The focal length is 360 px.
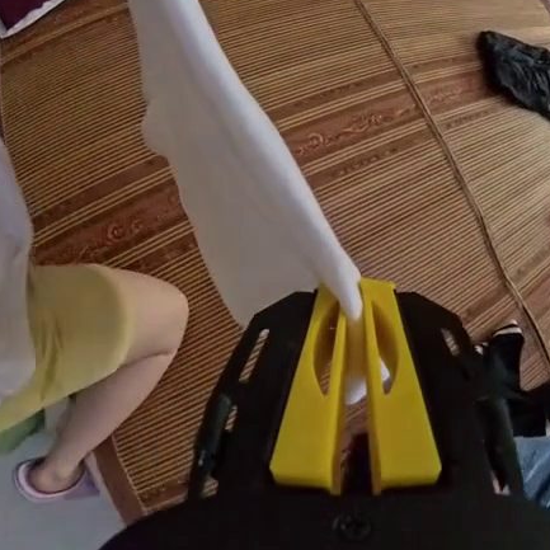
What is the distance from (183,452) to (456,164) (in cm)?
119.5

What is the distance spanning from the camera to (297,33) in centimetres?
103.5

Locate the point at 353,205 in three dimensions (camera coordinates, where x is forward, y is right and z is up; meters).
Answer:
(0.997, 0.223, 0.199)

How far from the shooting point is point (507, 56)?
42.82 inches

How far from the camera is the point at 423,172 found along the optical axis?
1029mm

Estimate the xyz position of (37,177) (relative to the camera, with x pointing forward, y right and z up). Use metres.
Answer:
(0.915, -0.700, 0.257)

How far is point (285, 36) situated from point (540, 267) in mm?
1209

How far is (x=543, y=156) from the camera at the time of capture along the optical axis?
3.617 ft

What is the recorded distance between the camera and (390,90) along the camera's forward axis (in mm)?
1046

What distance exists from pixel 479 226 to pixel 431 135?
1.139 ft

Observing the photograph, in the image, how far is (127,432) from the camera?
89.3cm

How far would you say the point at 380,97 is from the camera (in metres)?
1.040

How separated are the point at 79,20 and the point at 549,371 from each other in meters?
2.064

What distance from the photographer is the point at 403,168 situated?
1.023 m

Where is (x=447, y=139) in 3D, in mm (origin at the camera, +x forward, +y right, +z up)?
(1050, 569, 455)

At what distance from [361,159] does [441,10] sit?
0.858m

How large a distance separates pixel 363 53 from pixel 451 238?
0.697 metres

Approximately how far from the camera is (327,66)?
1.033 meters
